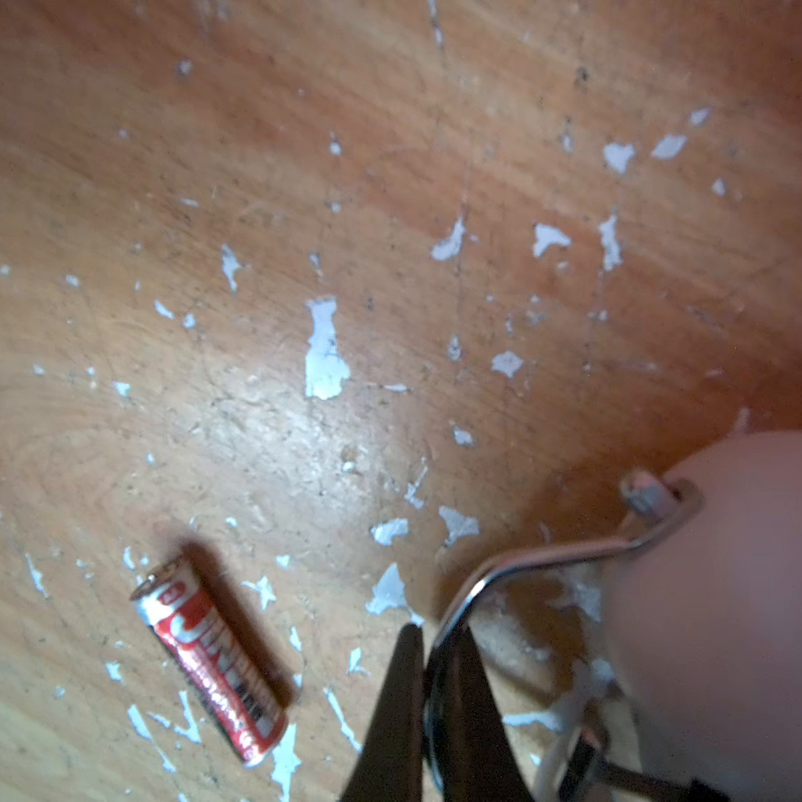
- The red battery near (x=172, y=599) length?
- About 4.9 cm, I think.
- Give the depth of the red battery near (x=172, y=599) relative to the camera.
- Close to 10.0 cm.
